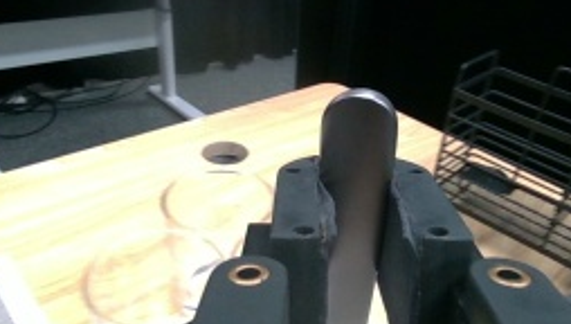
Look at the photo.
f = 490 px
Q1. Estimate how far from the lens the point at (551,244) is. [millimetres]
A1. around 402mm

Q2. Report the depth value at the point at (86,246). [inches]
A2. around 15.3in

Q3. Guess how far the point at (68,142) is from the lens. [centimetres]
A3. around 172.2cm

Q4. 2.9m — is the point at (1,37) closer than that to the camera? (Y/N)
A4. Y

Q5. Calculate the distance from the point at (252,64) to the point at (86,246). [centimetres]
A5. around 223.4cm

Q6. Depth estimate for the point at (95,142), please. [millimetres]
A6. around 1736mm

